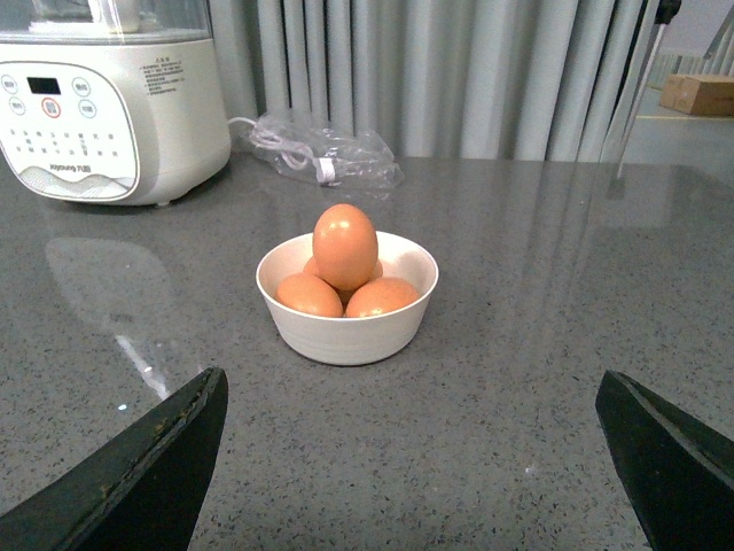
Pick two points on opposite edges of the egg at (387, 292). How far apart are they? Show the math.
Real span ≈ 4.4 cm
Edges: (346, 307), (411, 285)
Apparent span = √((411 - 346)² + (307 - 285)²) = 69 px
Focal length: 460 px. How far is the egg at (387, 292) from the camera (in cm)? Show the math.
Depth = focal length × real span / apparent span = 460 × 4.4 / 69 = 29.3 cm
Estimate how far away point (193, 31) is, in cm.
51.1
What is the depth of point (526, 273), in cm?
39.2
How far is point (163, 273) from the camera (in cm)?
38.5
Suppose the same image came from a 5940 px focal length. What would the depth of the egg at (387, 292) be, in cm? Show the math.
Depth = focal length × real span / apparent span = 5940 × 4.4 / 69 = 378.8 cm
